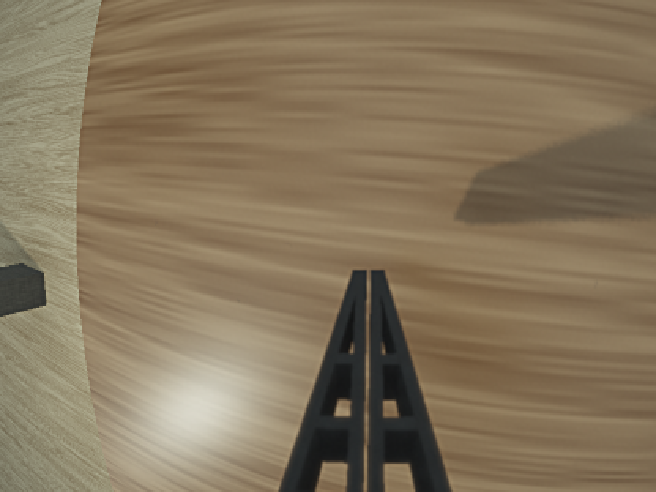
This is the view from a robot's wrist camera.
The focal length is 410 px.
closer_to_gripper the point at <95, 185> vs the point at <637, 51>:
The point at <637, 51>
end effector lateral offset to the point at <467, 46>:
Right: 3.0 cm
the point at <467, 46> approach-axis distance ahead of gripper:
5.1 cm
